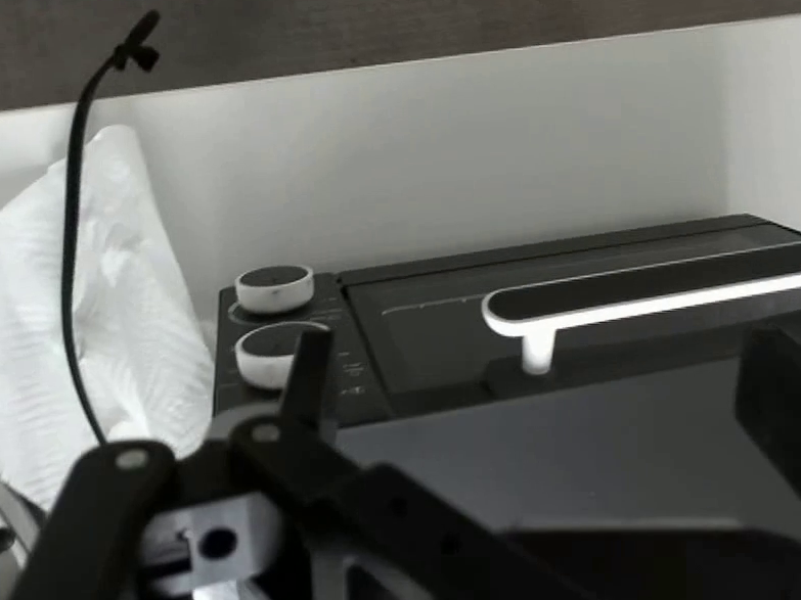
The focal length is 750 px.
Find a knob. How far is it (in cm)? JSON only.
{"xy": [275, 287], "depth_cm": 40.2}
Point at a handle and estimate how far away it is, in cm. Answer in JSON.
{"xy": [535, 310], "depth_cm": 30.8}
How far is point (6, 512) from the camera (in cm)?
43.8
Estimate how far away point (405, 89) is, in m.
0.486
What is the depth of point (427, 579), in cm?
7.9
